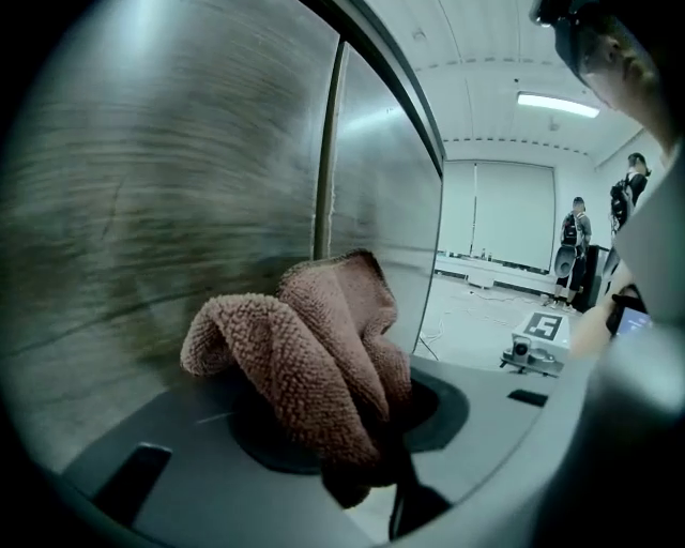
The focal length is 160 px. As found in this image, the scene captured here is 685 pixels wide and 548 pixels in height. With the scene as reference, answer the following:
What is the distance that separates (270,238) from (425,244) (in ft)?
0.928

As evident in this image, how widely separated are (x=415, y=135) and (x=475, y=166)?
3851 millimetres

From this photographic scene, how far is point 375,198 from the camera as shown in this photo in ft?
0.393

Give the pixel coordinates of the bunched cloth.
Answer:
(309, 352)

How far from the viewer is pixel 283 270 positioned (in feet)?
0.230

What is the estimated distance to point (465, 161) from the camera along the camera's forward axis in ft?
8.058

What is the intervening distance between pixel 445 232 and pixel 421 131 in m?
3.453

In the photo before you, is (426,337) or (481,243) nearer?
(426,337)

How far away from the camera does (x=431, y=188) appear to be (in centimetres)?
26.4

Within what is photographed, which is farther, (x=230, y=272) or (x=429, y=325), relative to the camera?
(x=429, y=325)

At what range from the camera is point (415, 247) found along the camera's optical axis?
230 mm

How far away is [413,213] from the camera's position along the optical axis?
0.655ft

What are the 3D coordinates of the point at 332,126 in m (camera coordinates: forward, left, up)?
(0.072, 0.007, 0.082)

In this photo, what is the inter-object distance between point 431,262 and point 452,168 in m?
3.729

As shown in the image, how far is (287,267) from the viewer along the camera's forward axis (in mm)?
72

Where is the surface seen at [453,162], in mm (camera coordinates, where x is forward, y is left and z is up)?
(2607, -2261, 2310)

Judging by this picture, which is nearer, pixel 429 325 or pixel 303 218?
pixel 303 218

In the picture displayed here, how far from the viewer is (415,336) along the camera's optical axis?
0.393 metres
